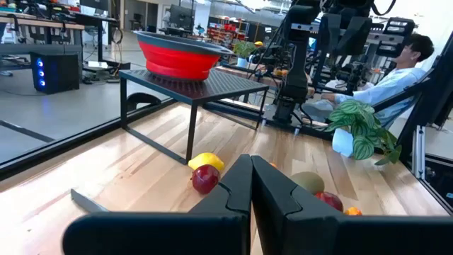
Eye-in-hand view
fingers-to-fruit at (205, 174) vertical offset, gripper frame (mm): down 142
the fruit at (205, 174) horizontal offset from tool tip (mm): left 48
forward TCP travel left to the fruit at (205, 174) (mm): 232
